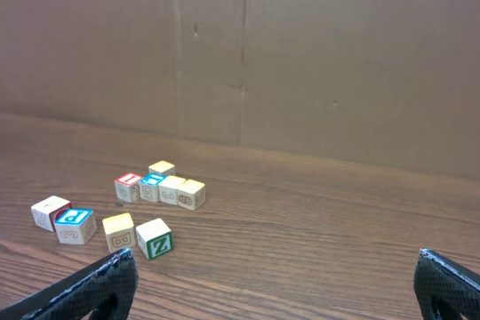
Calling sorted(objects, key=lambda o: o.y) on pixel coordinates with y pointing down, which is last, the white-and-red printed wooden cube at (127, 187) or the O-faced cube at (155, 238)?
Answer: the O-faced cube
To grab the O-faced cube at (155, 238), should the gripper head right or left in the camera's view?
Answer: left
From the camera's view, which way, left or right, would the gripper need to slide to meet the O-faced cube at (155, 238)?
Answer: left
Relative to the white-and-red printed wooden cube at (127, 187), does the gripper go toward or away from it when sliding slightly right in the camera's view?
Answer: away from
